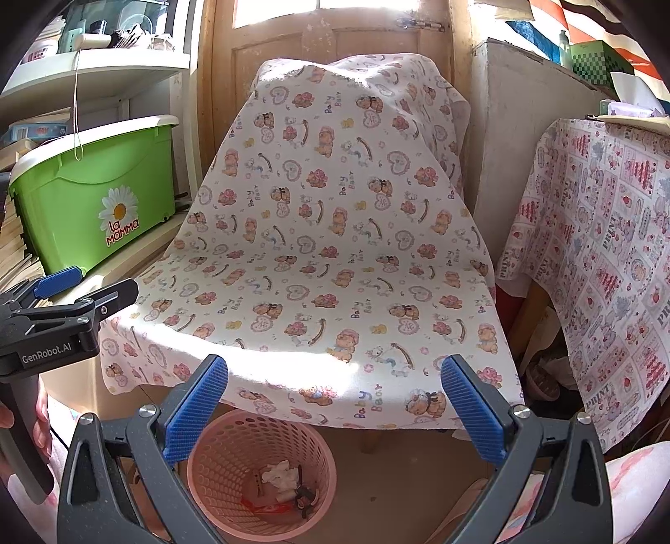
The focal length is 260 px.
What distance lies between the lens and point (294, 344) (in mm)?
265

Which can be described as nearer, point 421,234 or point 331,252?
point 421,234

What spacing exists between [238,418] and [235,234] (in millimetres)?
346

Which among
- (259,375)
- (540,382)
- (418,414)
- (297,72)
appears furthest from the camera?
(540,382)

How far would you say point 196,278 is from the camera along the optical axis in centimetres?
37.4

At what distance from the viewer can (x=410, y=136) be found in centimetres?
31.2

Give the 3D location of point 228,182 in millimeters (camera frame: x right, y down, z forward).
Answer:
(-184, -172, 394)

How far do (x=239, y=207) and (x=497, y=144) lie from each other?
526 millimetres

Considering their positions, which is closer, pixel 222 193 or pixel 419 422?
pixel 419 422

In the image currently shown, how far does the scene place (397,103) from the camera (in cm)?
31.4

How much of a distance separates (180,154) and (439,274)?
70.3cm

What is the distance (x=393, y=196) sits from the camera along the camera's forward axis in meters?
0.376

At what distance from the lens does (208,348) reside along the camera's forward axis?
0.253 metres

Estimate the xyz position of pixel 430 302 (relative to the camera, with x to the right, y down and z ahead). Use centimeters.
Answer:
(12.7, 2.8, 32.6)

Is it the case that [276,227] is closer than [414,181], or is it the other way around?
[414,181]

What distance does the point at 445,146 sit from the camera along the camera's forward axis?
16.53 inches

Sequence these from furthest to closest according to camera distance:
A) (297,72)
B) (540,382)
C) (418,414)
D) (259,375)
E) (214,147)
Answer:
1. (214,147)
2. (540,382)
3. (297,72)
4. (259,375)
5. (418,414)

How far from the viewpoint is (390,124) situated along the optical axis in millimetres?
311

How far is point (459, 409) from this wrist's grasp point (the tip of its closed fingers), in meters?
0.067

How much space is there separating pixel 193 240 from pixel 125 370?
29.3 centimetres

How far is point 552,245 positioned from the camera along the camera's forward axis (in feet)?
1.295

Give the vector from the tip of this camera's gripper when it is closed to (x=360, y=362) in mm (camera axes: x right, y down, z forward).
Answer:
(24, 43, 116)

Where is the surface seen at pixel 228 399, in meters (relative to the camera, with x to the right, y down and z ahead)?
(-0.119, 0.132, 0.248)

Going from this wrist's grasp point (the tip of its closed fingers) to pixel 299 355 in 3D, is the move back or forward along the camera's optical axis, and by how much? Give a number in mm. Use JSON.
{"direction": "forward", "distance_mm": 123}

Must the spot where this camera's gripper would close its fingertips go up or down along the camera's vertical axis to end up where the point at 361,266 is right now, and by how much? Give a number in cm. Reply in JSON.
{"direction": "up", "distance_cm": 6.1}

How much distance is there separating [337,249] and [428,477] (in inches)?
22.10

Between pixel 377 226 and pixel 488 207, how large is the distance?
277mm
